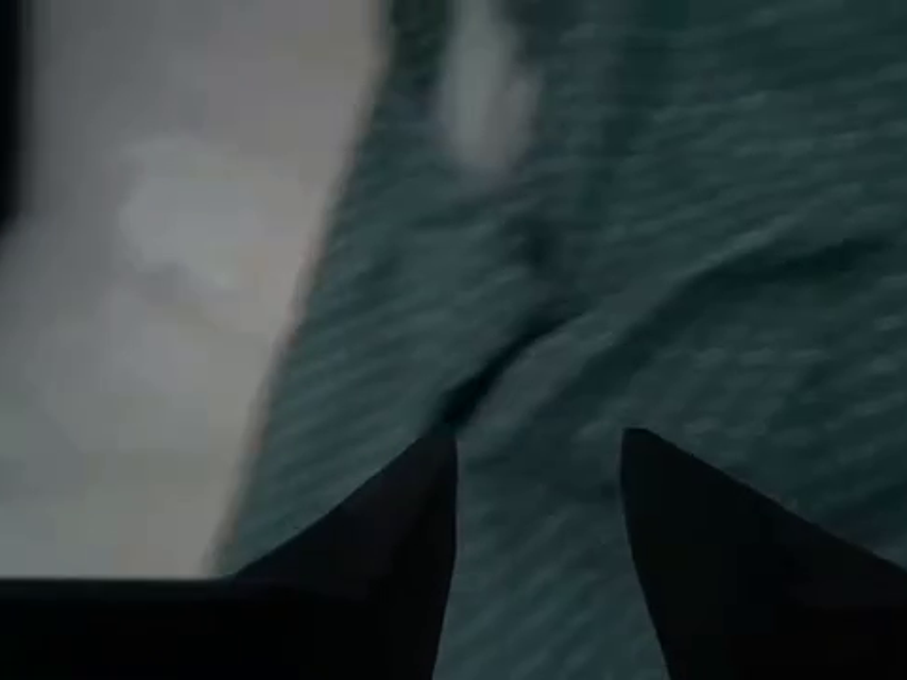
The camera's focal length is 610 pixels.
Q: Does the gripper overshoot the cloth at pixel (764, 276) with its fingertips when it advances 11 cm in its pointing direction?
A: yes
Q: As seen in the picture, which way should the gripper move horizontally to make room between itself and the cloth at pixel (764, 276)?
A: left
